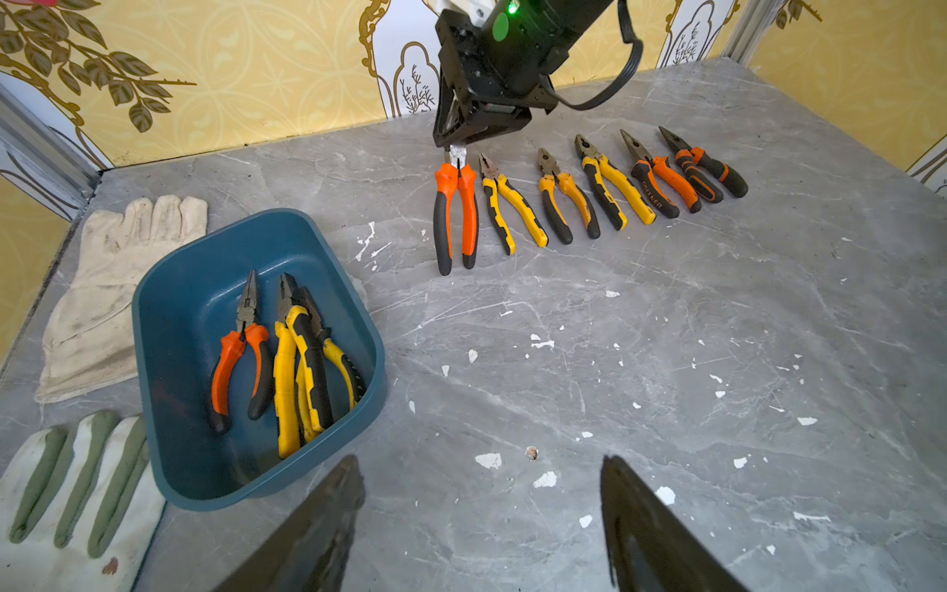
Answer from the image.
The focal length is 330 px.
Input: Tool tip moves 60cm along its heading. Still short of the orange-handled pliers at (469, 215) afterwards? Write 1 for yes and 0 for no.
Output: 0
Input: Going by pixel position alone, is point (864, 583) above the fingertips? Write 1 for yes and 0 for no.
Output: 0.
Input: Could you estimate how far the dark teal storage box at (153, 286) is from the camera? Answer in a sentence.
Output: I'd estimate 31.0cm.
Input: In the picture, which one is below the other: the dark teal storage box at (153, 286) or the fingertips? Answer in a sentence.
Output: In the picture, the fingertips are below the dark teal storage box at (153, 286).
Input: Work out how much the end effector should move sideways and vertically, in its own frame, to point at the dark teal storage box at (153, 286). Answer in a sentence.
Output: Move 30.3cm left and 5.3cm down.
